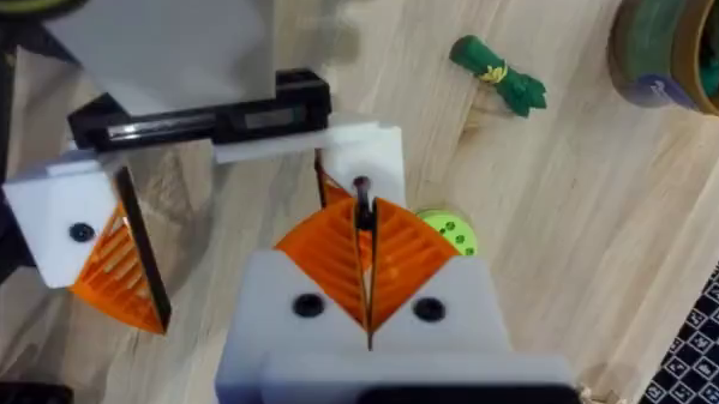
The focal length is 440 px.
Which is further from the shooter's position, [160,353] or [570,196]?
[570,196]

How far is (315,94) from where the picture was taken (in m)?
0.181

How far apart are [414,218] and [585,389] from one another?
515mm

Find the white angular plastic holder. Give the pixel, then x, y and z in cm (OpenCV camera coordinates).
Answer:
(371, 149), at (0.6, -2.5, 21.0)

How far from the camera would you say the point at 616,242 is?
20.07 inches

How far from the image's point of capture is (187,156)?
1.202 feet

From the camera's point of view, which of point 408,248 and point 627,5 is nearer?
point 408,248

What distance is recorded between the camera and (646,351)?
1.928ft

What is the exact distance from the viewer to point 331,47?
0.362m

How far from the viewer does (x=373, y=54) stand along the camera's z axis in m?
0.372

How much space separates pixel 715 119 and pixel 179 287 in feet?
1.933

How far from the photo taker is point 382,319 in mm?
158

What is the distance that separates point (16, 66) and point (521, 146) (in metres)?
0.432

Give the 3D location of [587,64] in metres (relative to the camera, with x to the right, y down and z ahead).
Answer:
(0.221, -0.134, 0.423)

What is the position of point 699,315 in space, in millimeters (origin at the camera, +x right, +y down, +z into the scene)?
(1078, 362, 1398)

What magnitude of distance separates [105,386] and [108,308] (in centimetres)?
26.6

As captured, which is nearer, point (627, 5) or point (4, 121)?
point (4, 121)

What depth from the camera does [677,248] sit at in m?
0.537
